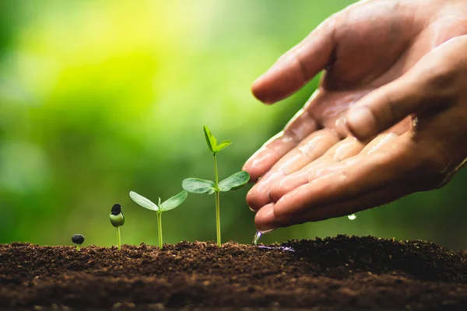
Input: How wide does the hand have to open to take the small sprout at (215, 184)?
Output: I'd estimate 1.9 inches.
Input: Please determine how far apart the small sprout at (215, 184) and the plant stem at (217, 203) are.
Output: I'd say 0.6 inches.
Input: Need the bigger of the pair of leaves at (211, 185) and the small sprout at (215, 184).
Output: Looks like the small sprout.
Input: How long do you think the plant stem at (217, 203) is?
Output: Best guess, 2.7 inches.
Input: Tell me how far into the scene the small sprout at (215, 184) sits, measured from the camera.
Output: Depth: 17.3 inches.
